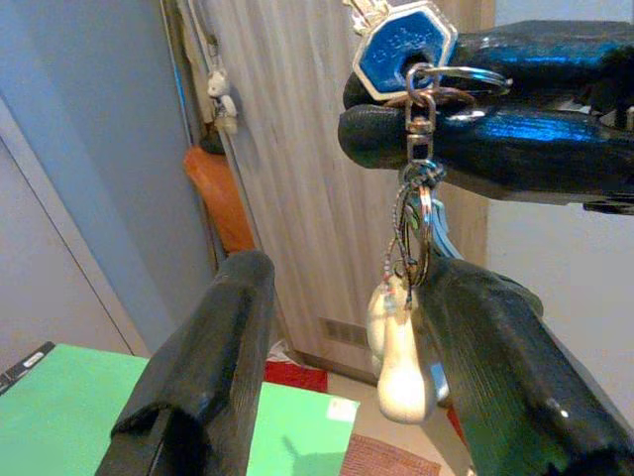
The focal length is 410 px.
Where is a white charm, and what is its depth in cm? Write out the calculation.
Position in the image: (406, 382)
Edge pixels: (388, 290), (411, 422)
Span in pixels = sqrt((411 - 388)**2 + (422 - 290)**2) = 134 px
Physical span ~ 3.1 cm
Depth = focal length * physical span / span in pixels = 410 * 3.1 / 134 = 9.5 cm
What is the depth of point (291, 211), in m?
0.870
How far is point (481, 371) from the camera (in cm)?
6.9
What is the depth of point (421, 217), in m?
0.091
